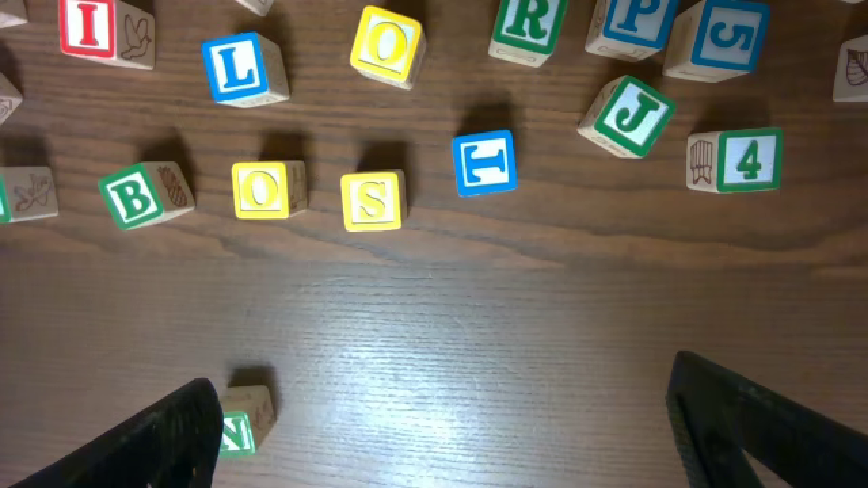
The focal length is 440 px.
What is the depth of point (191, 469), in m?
0.09
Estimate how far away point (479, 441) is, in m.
0.29
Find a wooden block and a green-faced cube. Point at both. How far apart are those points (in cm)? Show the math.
Wooden block: pixel (106, 29), depth: about 22.1 cm
Green-faced cube: pixel (145, 191), depth: about 23.7 cm
Gap in the image plane: about 8.2 cm
Depth gap = 23.7 - 22.1 = 1.6 cm
Distance = sqrt(gap in the image plane^2 + depth gap^2) = sqrt(8.2^2 + 1.6^2) = 8.4 cm
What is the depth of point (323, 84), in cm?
24.9
